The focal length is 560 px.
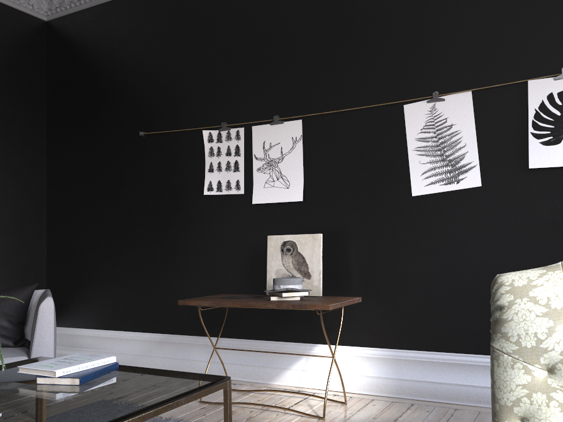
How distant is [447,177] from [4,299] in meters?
3.07

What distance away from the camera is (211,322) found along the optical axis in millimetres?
4697

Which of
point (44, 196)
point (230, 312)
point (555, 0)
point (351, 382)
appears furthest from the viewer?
point (44, 196)

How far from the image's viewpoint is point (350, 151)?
13.7ft

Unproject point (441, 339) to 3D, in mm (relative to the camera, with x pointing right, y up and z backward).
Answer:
(1089, -876, -3811)

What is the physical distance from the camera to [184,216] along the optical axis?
488 centimetres

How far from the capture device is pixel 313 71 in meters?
4.36

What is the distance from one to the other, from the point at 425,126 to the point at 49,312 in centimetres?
277

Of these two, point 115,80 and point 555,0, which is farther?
point 115,80

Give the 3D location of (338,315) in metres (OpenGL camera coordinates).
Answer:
(0.43, -0.78, -4.17)

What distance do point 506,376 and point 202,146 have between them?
3.47 metres

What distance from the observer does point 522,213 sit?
3.62 meters

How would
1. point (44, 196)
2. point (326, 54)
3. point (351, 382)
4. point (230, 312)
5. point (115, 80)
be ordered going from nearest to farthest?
point (351, 382) → point (326, 54) → point (230, 312) → point (115, 80) → point (44, 196)

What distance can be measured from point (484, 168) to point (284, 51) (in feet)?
5.99

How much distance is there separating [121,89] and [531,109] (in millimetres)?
3596

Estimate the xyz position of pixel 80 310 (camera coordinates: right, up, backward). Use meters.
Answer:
(-1.98, -0.98, -5.43)

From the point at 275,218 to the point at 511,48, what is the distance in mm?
2061

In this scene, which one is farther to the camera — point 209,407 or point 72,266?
point 72,266

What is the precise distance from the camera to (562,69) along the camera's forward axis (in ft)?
11.6

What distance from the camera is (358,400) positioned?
385 centimetres

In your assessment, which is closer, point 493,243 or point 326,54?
point 493,243

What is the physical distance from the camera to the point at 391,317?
3979 millimetres

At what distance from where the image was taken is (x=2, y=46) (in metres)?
5.38
